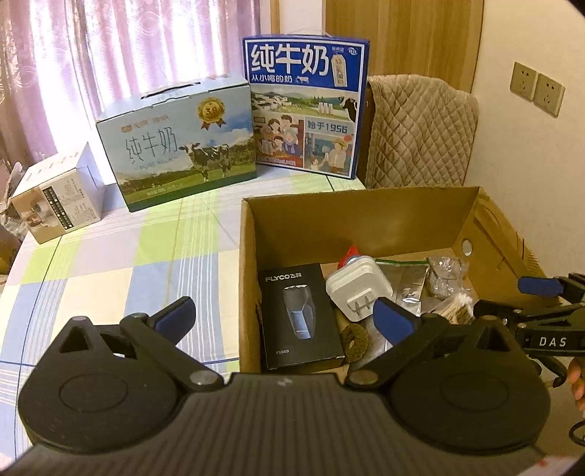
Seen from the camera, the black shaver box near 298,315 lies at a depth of 28.7 cm.
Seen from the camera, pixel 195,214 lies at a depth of 47.8 cm.
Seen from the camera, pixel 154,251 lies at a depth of 41.3 cm.
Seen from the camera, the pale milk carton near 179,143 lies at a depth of 43.5 cm.
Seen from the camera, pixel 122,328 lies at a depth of 7.9 cm.
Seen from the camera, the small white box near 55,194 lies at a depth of 38.1 cm.
